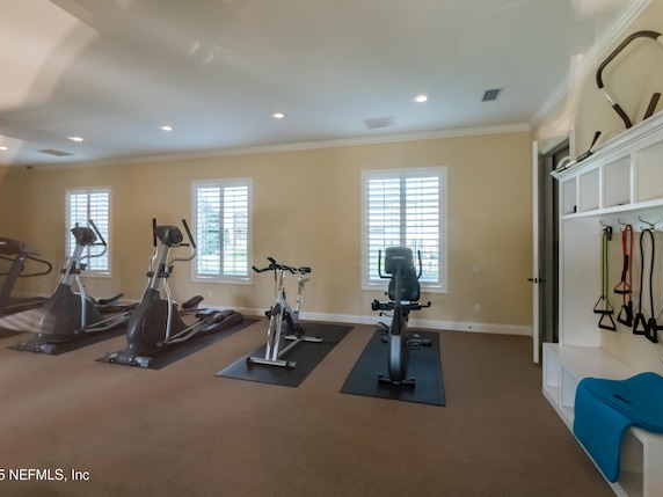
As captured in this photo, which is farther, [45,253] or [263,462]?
[45,253]

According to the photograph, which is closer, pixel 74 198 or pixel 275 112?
pixel 74 198

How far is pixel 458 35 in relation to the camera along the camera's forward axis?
2.29 m

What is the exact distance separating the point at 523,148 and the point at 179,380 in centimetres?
492

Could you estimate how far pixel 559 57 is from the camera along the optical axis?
8.45 ft

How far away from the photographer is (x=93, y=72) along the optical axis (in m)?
2.81

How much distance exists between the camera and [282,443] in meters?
2.01

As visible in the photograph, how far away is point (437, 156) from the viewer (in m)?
4.48

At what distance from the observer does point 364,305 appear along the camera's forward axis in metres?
4.82

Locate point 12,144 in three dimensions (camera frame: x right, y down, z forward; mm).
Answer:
(-2405, -786, 2369)

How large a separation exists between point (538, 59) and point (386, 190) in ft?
7.82

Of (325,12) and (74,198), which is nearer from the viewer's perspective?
(325,12)

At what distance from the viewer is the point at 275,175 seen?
519cm

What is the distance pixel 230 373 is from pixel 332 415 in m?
1.24

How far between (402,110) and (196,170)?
3.78m

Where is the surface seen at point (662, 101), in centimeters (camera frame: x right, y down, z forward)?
(196, -87, 183)

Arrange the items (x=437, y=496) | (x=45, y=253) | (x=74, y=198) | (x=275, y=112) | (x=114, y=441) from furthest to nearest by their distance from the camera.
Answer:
(x=275, y=112)
(x=74, y=198)
(x=45, y=253)
(x=114, y=441)
(x=437, y=496)

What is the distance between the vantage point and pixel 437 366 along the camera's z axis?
3197 mm

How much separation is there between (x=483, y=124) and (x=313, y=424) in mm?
4103

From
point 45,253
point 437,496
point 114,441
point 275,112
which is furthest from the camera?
point 275,112

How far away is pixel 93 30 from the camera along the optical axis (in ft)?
7.39

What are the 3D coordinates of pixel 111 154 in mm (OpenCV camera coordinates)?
(-3770, -1613, 5385)

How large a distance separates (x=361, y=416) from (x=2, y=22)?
375 centimetres
